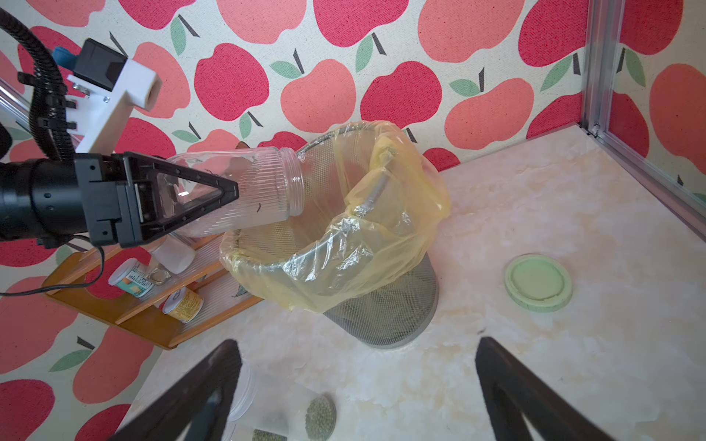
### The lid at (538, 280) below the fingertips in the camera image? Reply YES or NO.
NO.

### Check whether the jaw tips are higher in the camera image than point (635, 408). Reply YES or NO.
YES.

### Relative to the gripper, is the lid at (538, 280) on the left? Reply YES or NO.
NO

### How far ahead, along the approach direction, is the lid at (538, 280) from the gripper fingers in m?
Still 0.221 metres.

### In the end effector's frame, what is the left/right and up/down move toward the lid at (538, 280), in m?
Move 0.266 metres right and 0.156 metres down.

